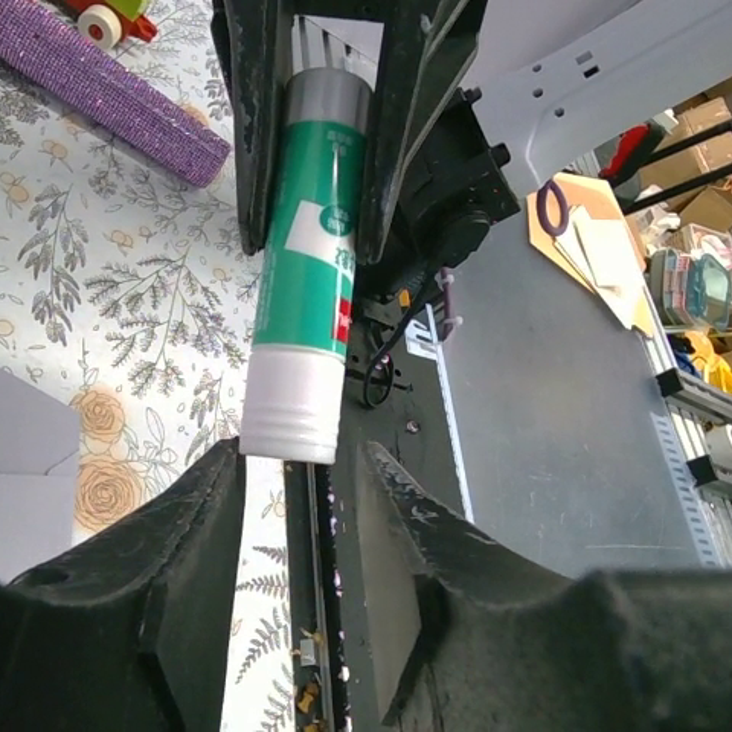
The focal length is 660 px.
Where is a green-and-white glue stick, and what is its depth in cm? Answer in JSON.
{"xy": [301, 260], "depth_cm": 13.0}
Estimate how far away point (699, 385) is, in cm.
79.1
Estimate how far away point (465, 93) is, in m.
0.42
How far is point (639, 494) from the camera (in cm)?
63.1
